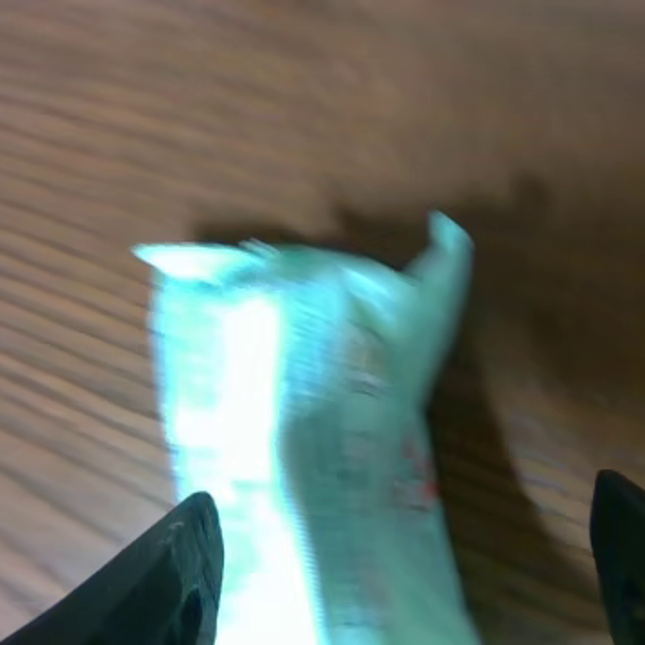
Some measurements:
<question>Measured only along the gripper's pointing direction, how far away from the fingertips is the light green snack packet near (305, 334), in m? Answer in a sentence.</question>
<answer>The light green snack packet near (305, 334) lies ahead of the gripper tips, along the gripper axis, by 0.032 metres.</answer>
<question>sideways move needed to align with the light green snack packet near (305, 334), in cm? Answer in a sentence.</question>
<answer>The sideways correction needed to align the end effector with the light green snack packet near (305, 334) is 1.7 centimetres left.</answer>
